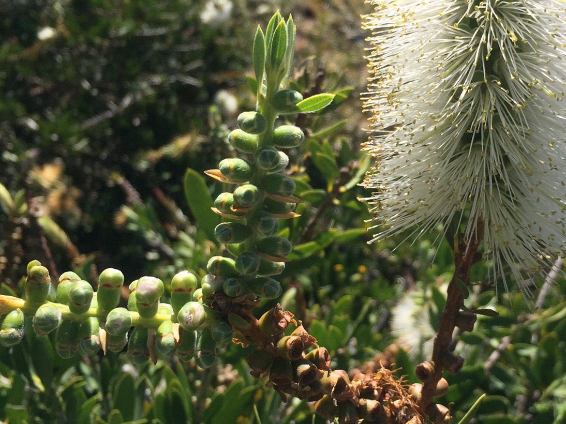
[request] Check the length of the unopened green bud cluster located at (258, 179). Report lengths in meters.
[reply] about 0.067 meters
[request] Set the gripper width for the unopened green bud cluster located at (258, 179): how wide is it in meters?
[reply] about 0.020 meters
